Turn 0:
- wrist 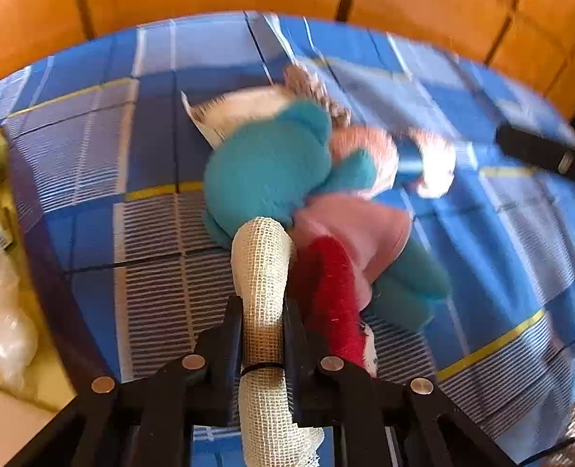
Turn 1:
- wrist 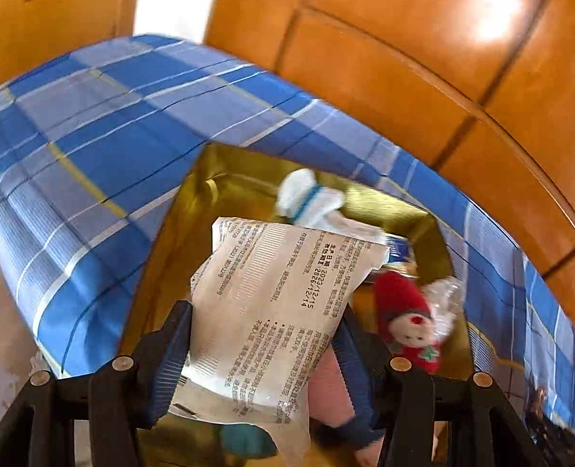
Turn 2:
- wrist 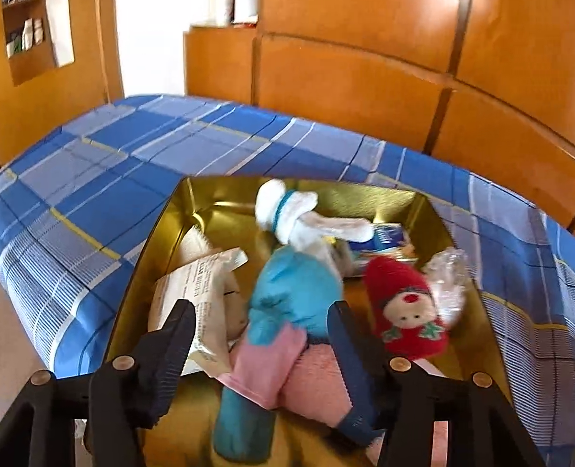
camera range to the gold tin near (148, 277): 214 mm
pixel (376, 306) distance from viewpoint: 209 mm
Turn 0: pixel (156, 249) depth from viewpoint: 159 mm
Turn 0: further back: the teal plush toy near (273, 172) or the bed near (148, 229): the bed
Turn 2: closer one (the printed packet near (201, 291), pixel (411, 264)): the printed packet near (201, 291)
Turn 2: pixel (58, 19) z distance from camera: 1136 mm
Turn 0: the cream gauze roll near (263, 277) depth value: 113 mm
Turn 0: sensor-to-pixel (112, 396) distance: 57 mm
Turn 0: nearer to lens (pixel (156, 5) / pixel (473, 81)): pixel (156, 5)
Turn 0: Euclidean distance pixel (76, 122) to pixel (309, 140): 214 mm
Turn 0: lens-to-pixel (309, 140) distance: 135 mm
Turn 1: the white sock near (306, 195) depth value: 255 mm
